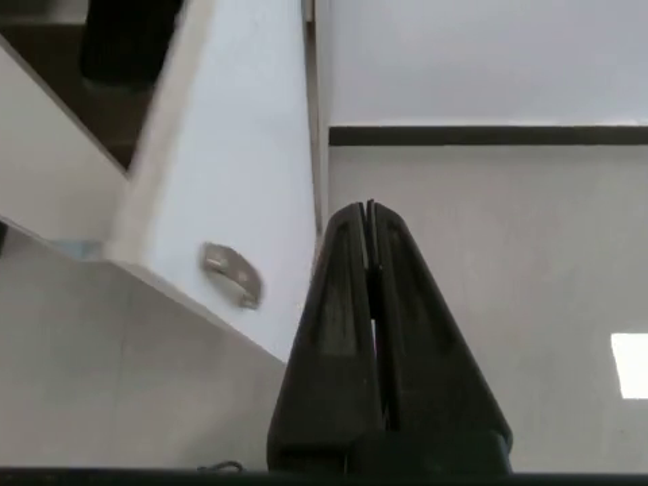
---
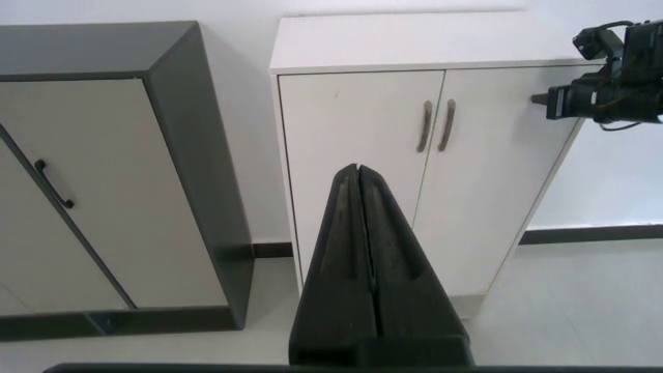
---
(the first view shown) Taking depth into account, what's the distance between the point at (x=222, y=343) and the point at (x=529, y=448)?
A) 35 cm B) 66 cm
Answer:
B
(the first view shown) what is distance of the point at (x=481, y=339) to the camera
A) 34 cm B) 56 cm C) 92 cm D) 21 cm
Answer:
C
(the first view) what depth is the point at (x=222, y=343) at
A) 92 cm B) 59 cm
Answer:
A
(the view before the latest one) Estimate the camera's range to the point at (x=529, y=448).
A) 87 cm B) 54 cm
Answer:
A
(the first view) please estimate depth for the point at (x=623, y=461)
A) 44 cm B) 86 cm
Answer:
B
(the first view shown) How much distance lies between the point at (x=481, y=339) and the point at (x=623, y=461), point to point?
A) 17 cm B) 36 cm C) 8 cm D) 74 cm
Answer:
B
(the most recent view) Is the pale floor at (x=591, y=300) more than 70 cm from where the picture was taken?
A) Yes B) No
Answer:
A
